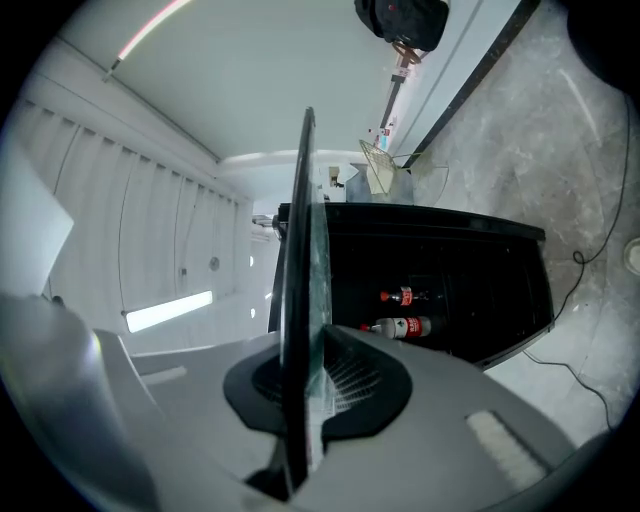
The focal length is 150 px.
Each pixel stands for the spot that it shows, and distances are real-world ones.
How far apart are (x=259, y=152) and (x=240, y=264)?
2.123 meters

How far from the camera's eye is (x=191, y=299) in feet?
4.586

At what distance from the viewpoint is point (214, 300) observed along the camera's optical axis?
6.873ft

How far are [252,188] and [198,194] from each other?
0.876 metres

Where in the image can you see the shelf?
(298, 250)

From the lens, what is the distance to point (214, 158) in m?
1.648

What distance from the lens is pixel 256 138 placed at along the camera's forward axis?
1.408 metres

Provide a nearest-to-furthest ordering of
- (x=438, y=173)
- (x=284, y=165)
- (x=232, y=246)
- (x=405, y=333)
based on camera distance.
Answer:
(x=405, y=333) → (x=438, y=173) → (x=284, y=165) → (x=232, y=246)

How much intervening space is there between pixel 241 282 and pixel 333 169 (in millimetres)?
2692

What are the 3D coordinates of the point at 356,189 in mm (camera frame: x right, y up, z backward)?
(388, 699, -1610)

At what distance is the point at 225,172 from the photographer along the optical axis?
1749 mm

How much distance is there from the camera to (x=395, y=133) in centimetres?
107.4

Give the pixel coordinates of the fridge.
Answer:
(480, 270)

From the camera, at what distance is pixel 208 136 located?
1.232 m

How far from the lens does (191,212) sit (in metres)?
1.693

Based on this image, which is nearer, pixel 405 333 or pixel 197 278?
pixel 405 333

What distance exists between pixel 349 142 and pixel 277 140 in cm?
82.8

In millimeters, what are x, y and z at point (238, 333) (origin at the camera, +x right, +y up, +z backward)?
(-1813, -1785, -2795)

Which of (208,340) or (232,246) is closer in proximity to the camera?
(208,340)
